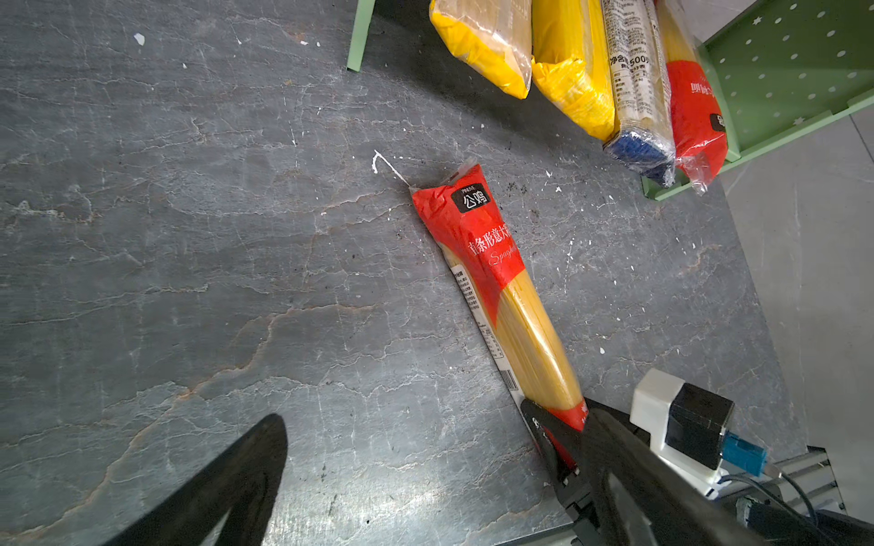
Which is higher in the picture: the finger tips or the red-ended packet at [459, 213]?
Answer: The red-ended packet at [459, 213].
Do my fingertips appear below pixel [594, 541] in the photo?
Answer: No.
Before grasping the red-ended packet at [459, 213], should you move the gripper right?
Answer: Yes.
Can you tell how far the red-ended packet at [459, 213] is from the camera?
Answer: ~10.6 in.
